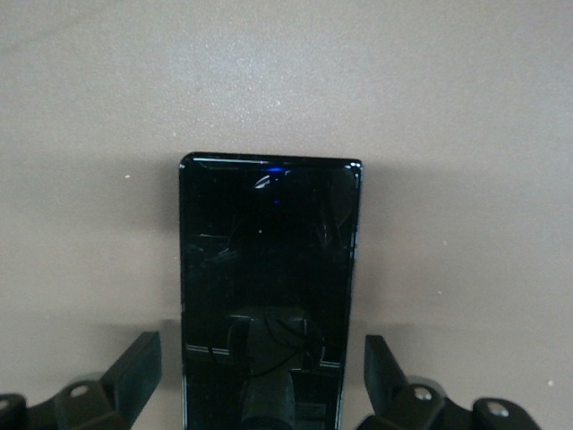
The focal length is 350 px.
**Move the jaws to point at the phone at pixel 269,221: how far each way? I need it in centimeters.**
Move 0.3 cm right and 6.1 cm up to align with the phone at pixel 269,221.

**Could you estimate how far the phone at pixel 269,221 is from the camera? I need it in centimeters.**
Approximately 13.5 cm.

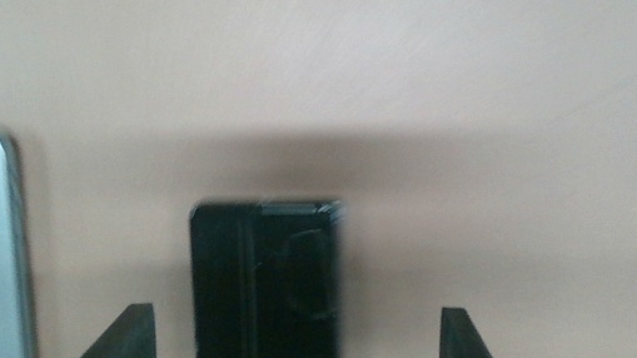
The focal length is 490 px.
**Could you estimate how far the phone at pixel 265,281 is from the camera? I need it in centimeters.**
Approximately 23.1 cm.

